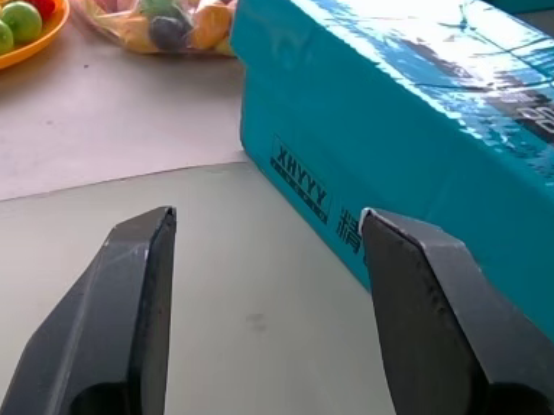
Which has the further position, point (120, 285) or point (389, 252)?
point (389, 252)

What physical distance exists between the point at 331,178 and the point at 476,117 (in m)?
0.072

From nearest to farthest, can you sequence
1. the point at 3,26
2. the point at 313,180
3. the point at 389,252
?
the point at 389,252 < the point at 313,180 < the point at 3,26

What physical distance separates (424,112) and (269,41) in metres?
0.096

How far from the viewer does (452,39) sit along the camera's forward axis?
0.247 meters

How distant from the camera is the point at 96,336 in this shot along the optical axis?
6.3 cm

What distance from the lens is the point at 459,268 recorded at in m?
0.076

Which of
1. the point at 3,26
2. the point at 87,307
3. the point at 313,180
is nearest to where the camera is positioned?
the point at 87,307

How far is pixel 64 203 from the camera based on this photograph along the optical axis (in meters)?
0.277

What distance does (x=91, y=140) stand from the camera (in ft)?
1.055

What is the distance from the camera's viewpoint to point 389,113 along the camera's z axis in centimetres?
20.8

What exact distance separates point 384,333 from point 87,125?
28.3cm

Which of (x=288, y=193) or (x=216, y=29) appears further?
(x=216, y=29)

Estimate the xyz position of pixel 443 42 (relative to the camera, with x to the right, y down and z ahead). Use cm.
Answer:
(6.8, -6.8, 24.2)

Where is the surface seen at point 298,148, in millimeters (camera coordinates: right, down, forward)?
(9, -27, 265)

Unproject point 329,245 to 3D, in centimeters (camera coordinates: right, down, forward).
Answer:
(2.3, 1.7, 26.4)

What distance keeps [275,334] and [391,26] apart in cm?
13.7

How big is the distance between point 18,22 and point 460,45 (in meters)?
0.283

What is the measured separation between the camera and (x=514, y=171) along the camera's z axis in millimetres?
172

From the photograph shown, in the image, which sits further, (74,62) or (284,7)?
(74,62)

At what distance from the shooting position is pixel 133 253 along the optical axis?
75 mm

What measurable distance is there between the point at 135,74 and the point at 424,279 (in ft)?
1.136

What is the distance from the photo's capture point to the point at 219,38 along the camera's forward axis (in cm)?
38.3
